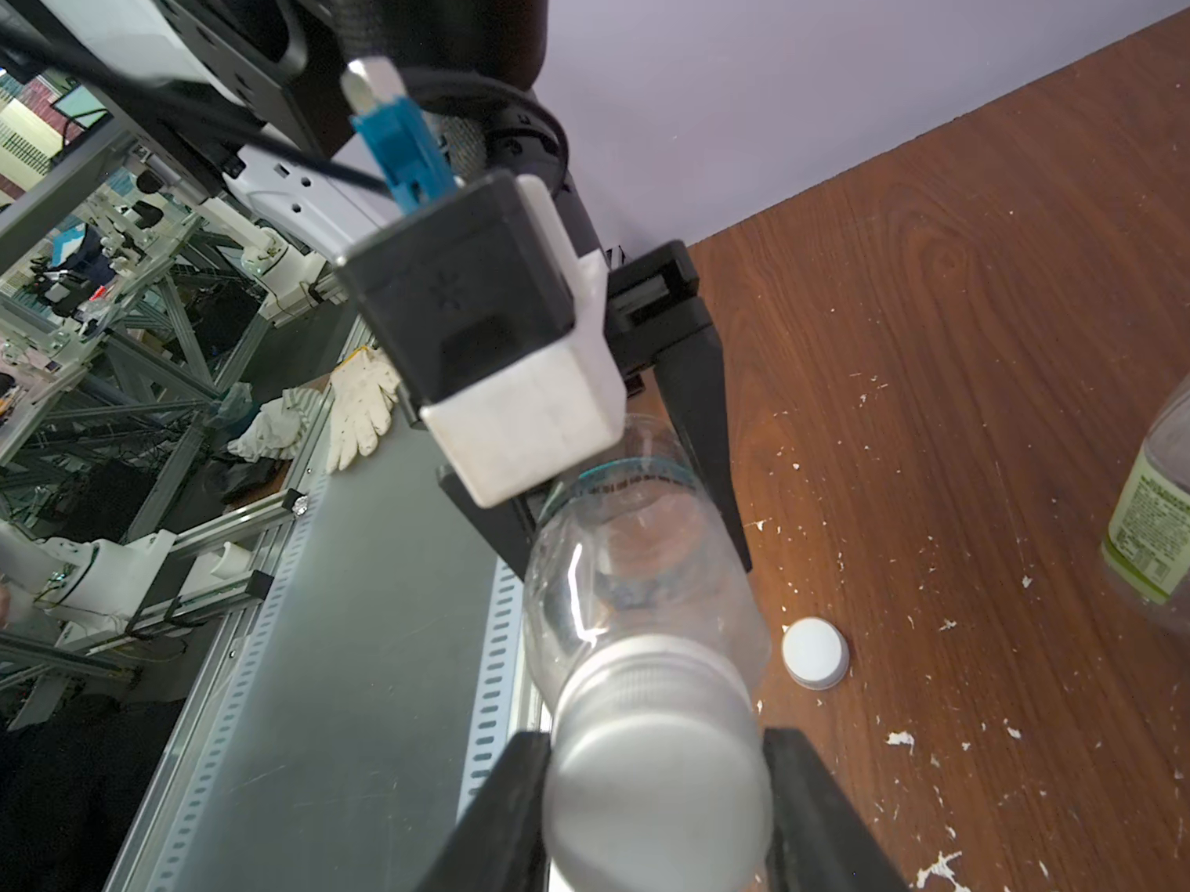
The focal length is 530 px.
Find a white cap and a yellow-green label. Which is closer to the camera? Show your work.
White cap: pixel (814, 650), depth ≈ 33.3 cm
Yellow-green label: pixel (1164, 526), depth ≈ 22.2 cm
Depths: 22.2 < 33.3
Answer: yellow-green label
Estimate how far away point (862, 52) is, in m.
0.52
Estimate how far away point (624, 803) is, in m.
0.08
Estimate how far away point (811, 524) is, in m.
0.39
